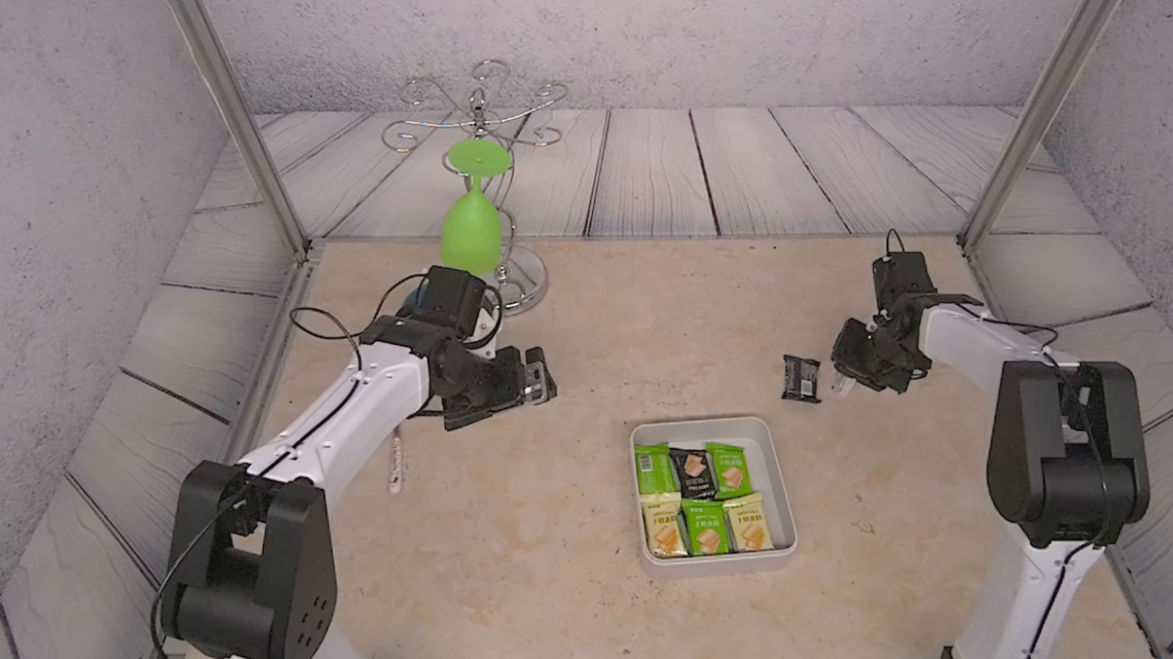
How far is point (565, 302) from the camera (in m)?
1.16
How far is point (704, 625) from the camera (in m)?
0.83
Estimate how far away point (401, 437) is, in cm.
99.0
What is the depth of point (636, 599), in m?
0.85
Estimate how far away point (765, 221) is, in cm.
125.4
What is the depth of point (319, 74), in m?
1.03
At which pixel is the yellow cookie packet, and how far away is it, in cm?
(662, 514), 88.5 cm
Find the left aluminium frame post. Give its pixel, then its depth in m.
(223, 74), 1.002 m
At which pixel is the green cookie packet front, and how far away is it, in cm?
(707, 521), 88.1 cm
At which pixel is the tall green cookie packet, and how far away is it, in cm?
(657, 475), 92.0 cm
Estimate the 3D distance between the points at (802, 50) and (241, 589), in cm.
92.9
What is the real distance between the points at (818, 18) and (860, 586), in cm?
74.1
